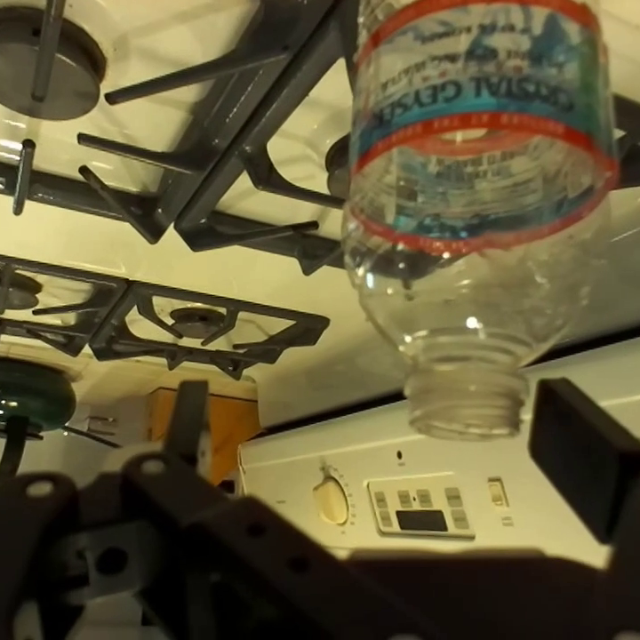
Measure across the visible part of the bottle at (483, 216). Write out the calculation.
Actual size: about 6.1 cm
Edges: (346, 206), (608, 226)
Apparent size = sqrt((608 - 346)^2 + (226 - 206)^2) = 263 px
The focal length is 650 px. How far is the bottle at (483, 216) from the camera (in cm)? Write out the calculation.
Depth = focal length * actual size / apparent size = 650 * 6.1 / 263 = 15.1 cm
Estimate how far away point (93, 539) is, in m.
0.111
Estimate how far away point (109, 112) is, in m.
0.385
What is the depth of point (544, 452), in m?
0.156
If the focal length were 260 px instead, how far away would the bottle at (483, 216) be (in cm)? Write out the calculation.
Depth = focal length * actual size / apparent size = 260 * 6.1 / 263 = 6.0 cm
